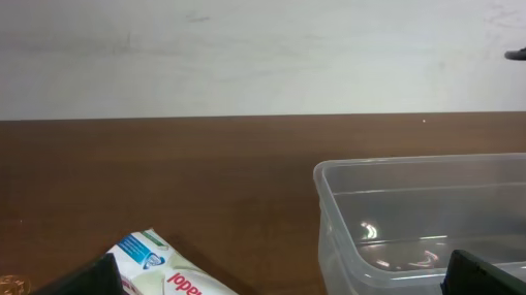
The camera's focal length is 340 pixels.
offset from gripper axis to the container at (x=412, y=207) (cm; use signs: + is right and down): (12.4, 12.2)
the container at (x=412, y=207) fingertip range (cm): 26.4
